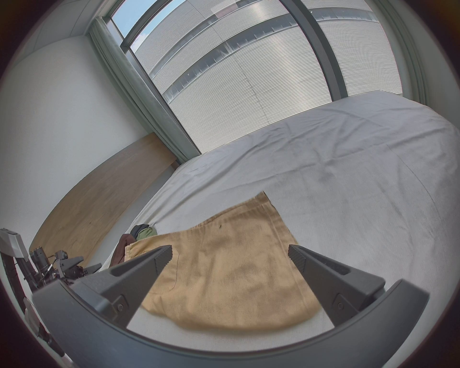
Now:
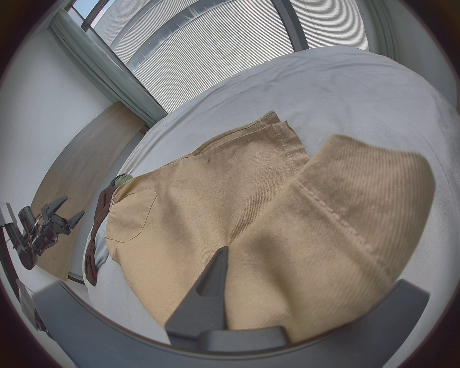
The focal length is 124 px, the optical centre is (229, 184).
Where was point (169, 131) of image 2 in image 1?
[202, 190]
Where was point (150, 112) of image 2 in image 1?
[183, 150]
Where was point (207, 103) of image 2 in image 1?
[246, 165]
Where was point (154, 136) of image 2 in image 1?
[185, 183]
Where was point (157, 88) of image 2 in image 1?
[191, 125]
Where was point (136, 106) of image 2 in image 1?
[169, 141]
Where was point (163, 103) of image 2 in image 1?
[197, 141]
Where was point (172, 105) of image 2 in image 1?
[205, 144]
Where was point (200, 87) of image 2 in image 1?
[235, 130]
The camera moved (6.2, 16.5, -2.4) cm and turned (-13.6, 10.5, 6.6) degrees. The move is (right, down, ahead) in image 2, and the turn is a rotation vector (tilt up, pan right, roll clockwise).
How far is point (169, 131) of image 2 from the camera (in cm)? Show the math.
In image 1: (202, 190)
Lens distortion: too large to triangulate
Depth by eye ≈ 51.0 cm
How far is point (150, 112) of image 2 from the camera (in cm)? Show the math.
In image 1: (183, 150)
Lens distortion: too large to triangulate
Depth by eye ≈ 99.3 cm
